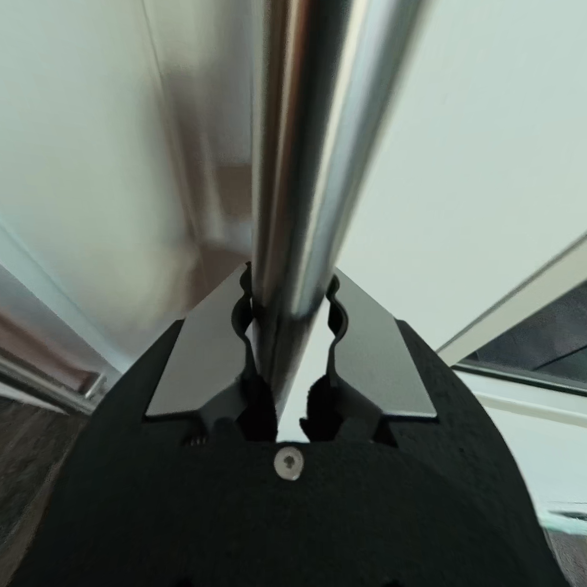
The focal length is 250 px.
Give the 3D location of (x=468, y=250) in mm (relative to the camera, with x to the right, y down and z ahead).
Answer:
(110, -27, 154)

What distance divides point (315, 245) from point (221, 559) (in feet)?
0.220

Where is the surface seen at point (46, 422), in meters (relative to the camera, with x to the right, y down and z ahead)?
(-1.174, 0.614, 1.173)

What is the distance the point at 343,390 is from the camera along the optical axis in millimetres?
69

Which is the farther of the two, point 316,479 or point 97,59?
point 97,59

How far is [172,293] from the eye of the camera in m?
0.259

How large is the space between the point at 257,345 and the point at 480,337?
19.8 cm

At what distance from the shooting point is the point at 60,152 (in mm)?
156

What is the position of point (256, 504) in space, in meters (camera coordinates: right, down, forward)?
(-0.007, 0.038, 0.044)

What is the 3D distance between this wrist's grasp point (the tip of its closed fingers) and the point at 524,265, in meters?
0.146

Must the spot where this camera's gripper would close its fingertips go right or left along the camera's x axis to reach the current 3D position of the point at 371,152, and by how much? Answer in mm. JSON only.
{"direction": "right", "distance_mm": 19}

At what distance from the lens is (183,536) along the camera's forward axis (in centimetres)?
4.1

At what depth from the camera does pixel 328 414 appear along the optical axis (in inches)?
11.19

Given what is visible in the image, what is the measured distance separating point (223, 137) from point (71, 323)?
1.084 ft

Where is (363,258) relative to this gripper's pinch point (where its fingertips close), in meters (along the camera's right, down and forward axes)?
(0.049, -0.009, 0.017)

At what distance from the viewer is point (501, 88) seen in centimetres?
9.8

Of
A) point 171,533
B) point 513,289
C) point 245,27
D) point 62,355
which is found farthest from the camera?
point 62,355

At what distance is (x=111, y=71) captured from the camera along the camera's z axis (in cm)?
12.0

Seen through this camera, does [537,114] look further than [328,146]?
Yes

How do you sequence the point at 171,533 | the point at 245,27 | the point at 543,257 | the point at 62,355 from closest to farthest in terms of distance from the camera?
the point at 171,533, the point at 245,27, the point at 543,257, the point at 62,355

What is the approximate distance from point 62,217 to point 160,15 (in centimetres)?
17.2

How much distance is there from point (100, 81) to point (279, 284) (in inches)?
5.69

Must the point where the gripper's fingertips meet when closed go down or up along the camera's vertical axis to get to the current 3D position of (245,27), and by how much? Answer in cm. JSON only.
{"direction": "up", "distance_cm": 9.2}

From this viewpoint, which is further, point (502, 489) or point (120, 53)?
point (120, 53)

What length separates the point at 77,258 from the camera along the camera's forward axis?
0.236 metres

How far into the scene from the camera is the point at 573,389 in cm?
27.4

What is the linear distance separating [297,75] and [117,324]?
379mm
